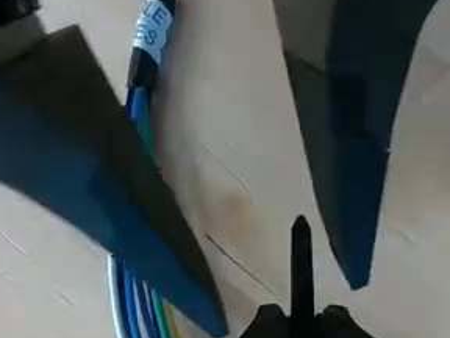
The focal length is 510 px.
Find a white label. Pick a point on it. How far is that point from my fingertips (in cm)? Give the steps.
Where the fingertips would meet: pixel (300, 328), depth ≈ 11.0 cm
White label: pixel (153, 22), depth ≈ 16.1 cm
Forward = object depth − fingertip depth = 16.1 − 11.0 = 5.1 cm
Right of the fingertips ≈ -4.2 cm
Down from the fingertips ≈ -8.8 cm
Distance = √(forward² + right² + down²) = √(5.1² + (-4.2)² + (-8.8)²) = 11.0 cm
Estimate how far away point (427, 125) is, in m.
0.143
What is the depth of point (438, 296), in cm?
13.6
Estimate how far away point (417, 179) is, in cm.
14.2
